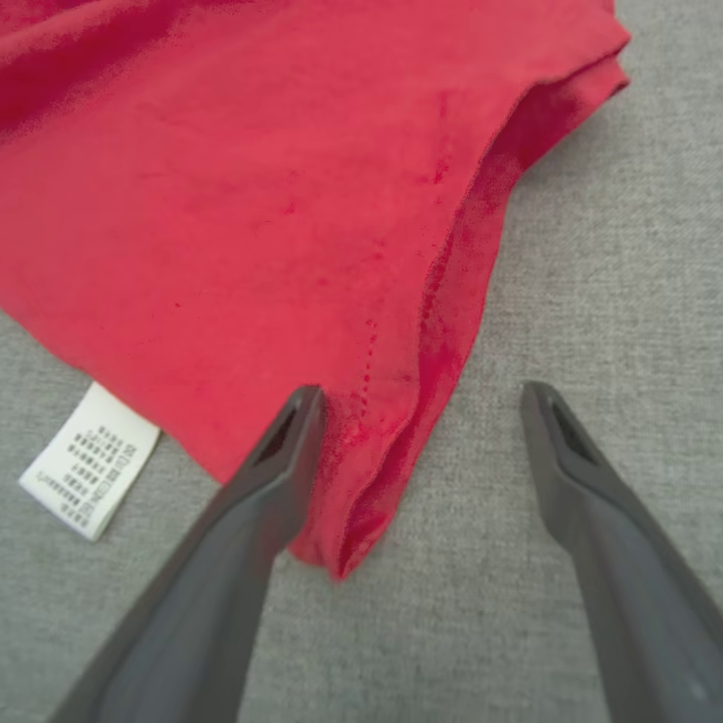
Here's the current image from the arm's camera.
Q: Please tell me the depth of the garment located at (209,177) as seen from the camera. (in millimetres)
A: ~138 mm
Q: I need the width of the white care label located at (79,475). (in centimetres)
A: ~3.0 cm
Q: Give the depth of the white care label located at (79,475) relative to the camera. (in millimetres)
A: ~118 mm
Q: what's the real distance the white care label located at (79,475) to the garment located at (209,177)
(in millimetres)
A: ~85 mm
